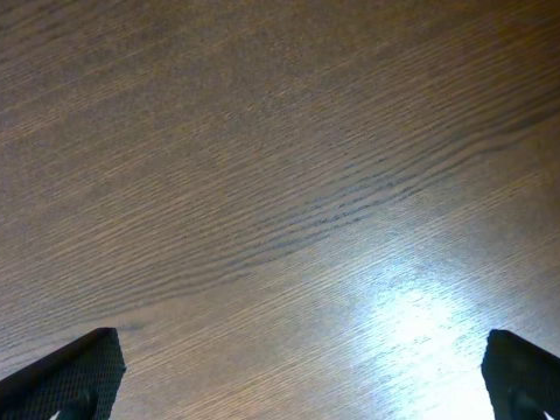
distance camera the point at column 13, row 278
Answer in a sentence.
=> The camera is separated from the point at column 13, row 278 by 0.237 m.
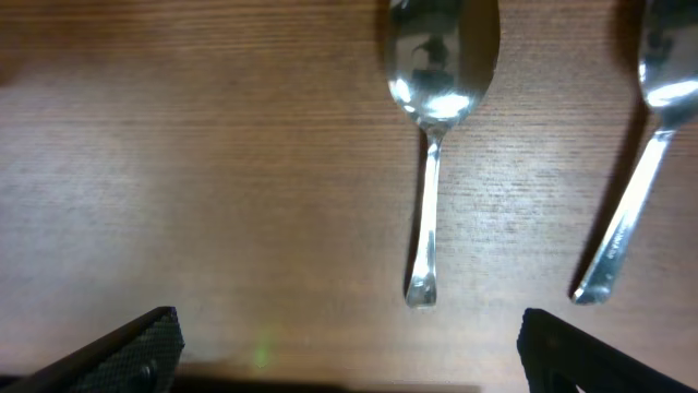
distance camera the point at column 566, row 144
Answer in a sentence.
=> The camera is separated from the point at column 566, row 144 by 0.156 m.
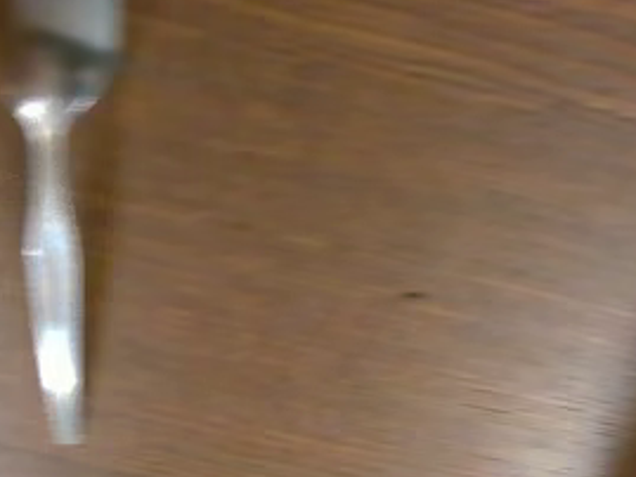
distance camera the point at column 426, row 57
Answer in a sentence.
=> The camera is separated from the point at column 426, row 57 by 0.178 m.
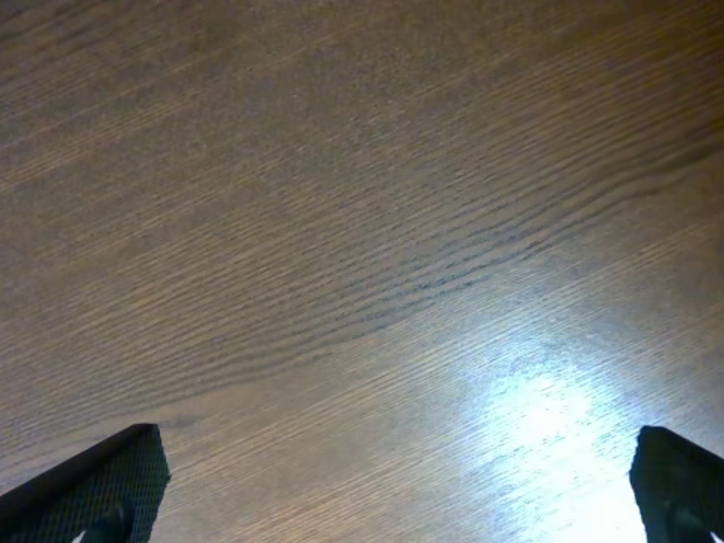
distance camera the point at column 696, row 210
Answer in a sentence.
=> The camera is separated from the point at column 696, row 210 by 0.247 m.
